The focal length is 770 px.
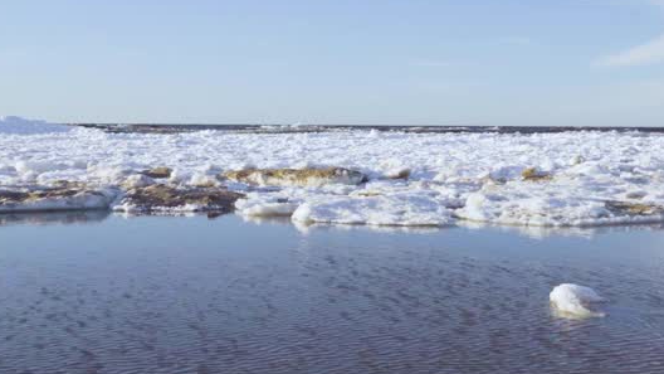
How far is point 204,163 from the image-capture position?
1865 inches

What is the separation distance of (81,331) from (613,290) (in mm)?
10640

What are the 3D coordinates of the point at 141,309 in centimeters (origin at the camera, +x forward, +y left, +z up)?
(1534, 359, -233)

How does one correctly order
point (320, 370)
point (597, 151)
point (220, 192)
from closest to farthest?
point (320, 370) → point (220, 192) → point (597, 151)

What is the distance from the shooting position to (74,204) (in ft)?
101

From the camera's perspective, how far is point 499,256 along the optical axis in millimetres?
20357

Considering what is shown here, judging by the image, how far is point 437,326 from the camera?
45.2 feet

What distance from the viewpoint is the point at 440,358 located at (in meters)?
12.0

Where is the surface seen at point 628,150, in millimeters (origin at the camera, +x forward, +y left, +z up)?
(56179, -22485, 2729)

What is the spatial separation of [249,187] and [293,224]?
10810 millimetres

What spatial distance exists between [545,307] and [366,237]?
9331 mm

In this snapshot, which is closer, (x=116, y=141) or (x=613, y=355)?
(x=613, y=355)

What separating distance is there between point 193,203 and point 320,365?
65.6ft

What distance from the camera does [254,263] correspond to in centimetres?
1967

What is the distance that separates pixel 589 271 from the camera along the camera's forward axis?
59.4 feet

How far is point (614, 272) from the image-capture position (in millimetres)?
18009

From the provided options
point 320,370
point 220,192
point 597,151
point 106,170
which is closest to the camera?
point 320,370

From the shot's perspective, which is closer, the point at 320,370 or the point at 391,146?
the point at 320,370

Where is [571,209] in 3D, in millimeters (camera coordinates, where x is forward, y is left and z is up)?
(26997, -8667, -823)

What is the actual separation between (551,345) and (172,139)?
66.9 m

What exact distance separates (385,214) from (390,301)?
37.0 feet

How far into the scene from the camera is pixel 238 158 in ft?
169

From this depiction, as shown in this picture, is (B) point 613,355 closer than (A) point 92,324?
Yes
